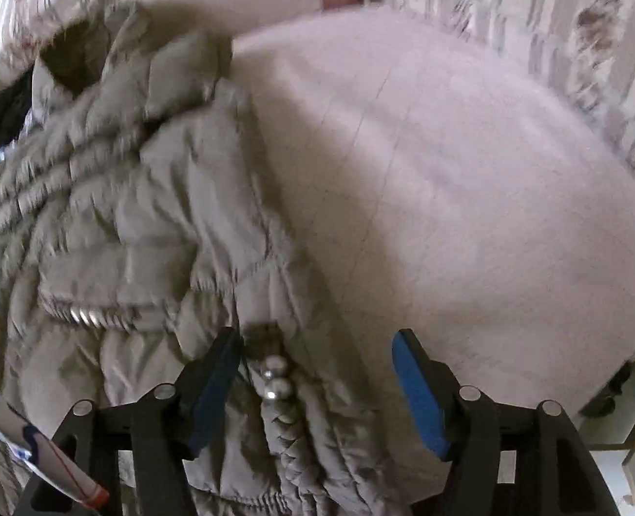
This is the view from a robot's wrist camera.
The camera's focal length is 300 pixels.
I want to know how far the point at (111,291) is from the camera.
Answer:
approximately 152 mm
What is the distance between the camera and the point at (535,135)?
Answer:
approximately 221 mm
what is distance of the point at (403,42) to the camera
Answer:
approximately 351 mm
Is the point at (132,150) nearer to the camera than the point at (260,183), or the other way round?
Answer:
the point at (260,183)
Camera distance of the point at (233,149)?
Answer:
approximately 182 mm
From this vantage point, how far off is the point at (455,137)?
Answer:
approximately 228 mm
